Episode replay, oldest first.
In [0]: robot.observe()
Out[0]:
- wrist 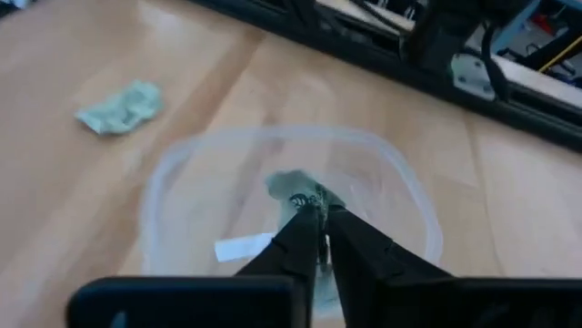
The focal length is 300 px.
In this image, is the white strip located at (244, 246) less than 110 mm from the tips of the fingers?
yes
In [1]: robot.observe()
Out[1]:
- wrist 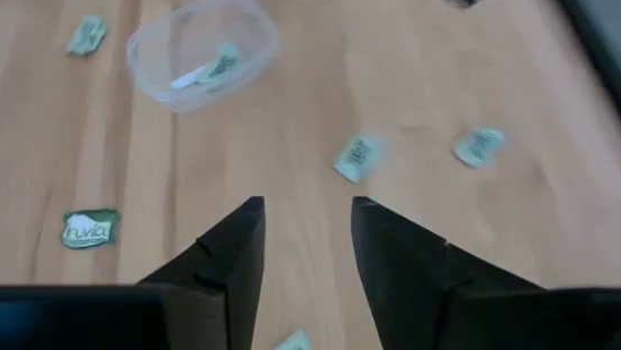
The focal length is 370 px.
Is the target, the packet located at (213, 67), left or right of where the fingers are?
left
